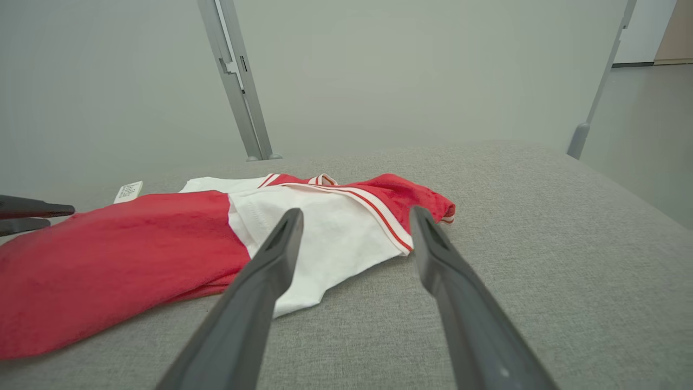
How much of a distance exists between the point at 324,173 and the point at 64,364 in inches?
12.08

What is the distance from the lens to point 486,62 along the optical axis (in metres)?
0.68

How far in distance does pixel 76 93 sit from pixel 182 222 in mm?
752

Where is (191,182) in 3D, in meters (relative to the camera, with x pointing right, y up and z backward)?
(-0.219, 0.017, -0.375)

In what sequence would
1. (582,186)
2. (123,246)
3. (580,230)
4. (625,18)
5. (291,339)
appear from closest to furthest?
1. (291,339)
2. (123,246)
3. (580,230)
4. (582,186)
5. (625,18)

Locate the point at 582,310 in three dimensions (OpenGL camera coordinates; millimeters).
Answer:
(172, -84, -188)

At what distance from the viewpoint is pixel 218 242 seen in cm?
23.4

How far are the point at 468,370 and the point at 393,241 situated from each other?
16.3cm

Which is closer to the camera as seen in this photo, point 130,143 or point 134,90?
point 134,90

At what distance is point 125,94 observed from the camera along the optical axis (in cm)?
66.7

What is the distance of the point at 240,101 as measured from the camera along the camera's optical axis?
696 mm

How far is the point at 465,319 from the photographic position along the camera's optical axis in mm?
65

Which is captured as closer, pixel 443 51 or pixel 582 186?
pixel 582 186

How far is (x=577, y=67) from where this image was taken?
696 millimetres

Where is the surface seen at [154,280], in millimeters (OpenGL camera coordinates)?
(-150, -67, -205)

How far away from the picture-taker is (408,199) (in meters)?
0.24

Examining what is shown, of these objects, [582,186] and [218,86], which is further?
[218,86]

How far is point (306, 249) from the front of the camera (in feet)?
0.72

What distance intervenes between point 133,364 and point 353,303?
0.16 m

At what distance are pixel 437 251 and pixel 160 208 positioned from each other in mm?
257

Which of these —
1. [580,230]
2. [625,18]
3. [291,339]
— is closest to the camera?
[291,339]

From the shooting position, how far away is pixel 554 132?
2.611 ft

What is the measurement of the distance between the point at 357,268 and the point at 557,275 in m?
0.16
